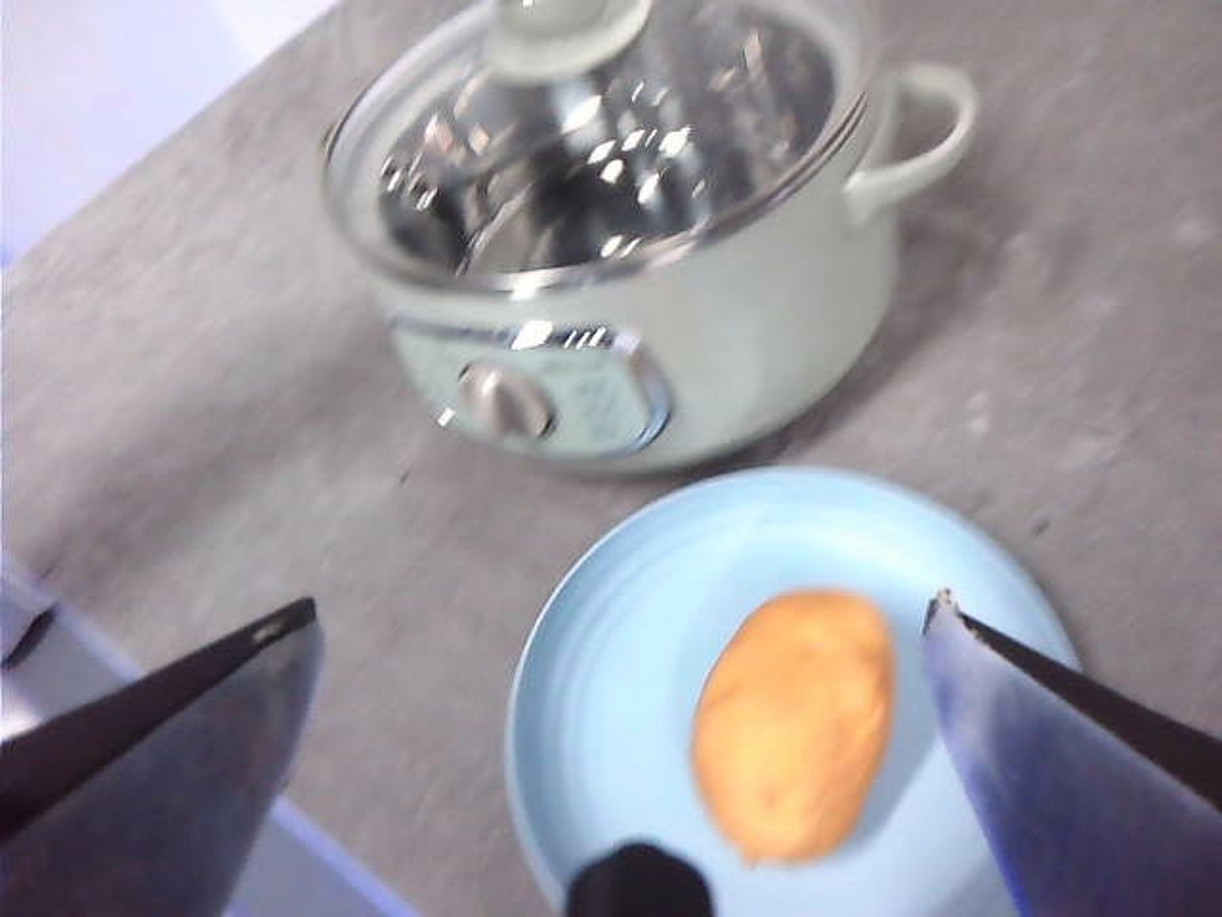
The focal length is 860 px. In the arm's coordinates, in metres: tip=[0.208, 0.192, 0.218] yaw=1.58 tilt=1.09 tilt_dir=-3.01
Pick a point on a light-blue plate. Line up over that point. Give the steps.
Light-blue plate: at (631, 635)
Where the gripper would land: below the image
Error right in the image ≈ -0.041 m
Error up in the image ≈ 0.108 m
Image right, in the arm's axes = (cos(yaw), sin(yaw)) = (cos(1.58), sin(1.58)) = (-0.009, 1.000)
Image up, in the arm's axes = (-sin(yaw), cos(yaw)) = (-1.000, -0.009)
Move = error right × image right + error up × image up = -0.041 × (-0.009, 1.000) + 0.108 × (-1.000, -0.009) = (-0.108, -0.042) m
New position = tip + move = (0.208, 0.192) + (-0.108, -0.042) = (0.100, 0.150) m
Distance to move = √((-0.108)² + (-0.042)²) = 0.116 m
Lined up to begin with (within 0.02 m)? 0.116 ≥ 0.02, so no
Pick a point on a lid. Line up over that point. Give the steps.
Lid: at (558, 142)
Where the gripper would land: below the image
Error right in the image ≈ -0.056 m
Error up in the image ≈ 0.330 m
Image right, in the arm's axes = (cos(yaw), sin(yaw)) = (cos(1.58), sin(1.58)) = (-0.009, 1.000)
Image up, in the arm's axes = (-sin(yaw), cos(yaw)) = (-1.000, -0.009)
Move = error right × image right + error up × image up = -0.056 × (-0.009, 1.000) + 0.330 × (-1.000, -0.009) = (-0.329, -0.059) m
New position = tip + move = (0.208, 0.192) + (-0.329, -0.059) = (-0.121, 0.133) m
Distance to move = √((-0.329)² + (-0.059)²) = 0.334 m
Lined up to begin with (within 0.02 m)? 0.334 ≥ 0.02, so no
